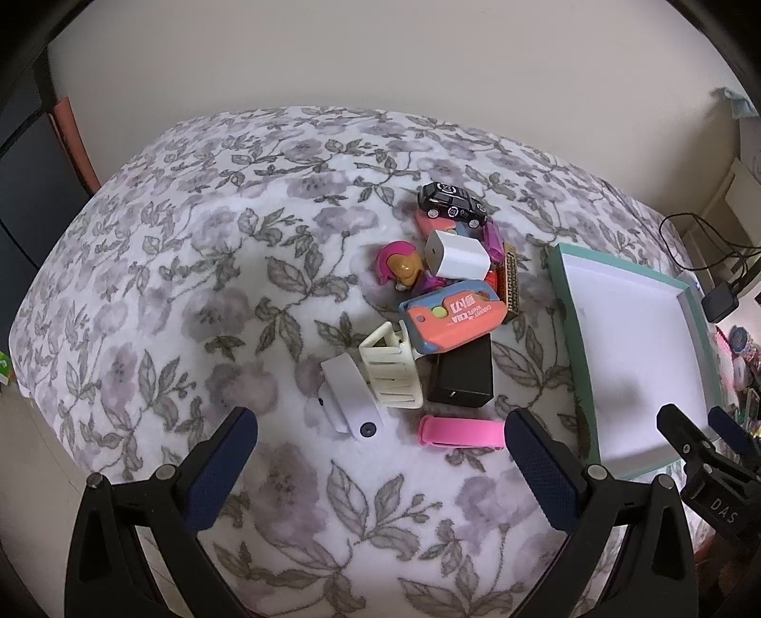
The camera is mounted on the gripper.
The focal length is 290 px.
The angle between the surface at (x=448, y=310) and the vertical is 84°.
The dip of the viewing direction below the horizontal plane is 59°.
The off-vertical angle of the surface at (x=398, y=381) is 39°.
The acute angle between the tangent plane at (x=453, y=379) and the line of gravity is 87°.
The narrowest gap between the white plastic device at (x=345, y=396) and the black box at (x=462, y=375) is 4 centimetres.
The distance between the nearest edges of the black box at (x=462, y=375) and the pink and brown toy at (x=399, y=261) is 7 centimetres.
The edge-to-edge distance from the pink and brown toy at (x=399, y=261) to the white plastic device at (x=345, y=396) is 8 centimetres.
